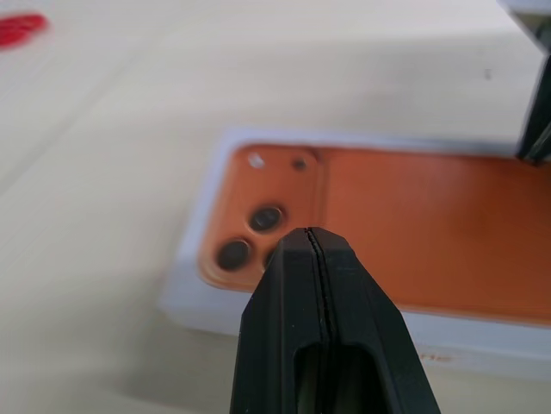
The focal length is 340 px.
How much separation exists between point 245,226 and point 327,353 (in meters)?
0.07

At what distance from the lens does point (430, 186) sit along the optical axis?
12.7 cm

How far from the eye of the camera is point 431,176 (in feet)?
0.43

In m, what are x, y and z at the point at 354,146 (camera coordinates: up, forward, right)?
(0.026, 0.142, 0.033)

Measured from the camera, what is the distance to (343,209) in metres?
0.12

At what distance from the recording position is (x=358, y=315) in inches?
2.43

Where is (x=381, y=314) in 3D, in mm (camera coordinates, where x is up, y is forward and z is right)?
(-20, 63, 20)

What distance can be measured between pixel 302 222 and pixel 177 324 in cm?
6.1

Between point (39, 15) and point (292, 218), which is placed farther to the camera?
point (39, 15)

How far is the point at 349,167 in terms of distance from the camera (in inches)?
5.28

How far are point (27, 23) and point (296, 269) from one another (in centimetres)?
48.4

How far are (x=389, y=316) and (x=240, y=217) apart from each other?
0.08m

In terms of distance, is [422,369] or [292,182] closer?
[422,369]

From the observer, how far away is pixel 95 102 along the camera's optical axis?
266 mm

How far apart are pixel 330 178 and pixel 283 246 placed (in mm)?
61

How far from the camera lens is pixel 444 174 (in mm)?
131

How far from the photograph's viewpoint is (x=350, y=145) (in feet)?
0.47

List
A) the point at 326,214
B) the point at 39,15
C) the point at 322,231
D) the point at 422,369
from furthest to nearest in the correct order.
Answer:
1. the point at 39,15
2. the point at 326,214
3. the point at 322,231
4. the point at 422,369

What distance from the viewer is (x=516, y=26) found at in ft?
1.17

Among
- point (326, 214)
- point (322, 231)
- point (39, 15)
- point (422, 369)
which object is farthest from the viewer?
point (39, 15)

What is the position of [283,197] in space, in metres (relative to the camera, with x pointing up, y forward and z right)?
(0.004, 0.131, 0.003)

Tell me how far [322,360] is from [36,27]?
0.48 m

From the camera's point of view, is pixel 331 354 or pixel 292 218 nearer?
pixel 331 354
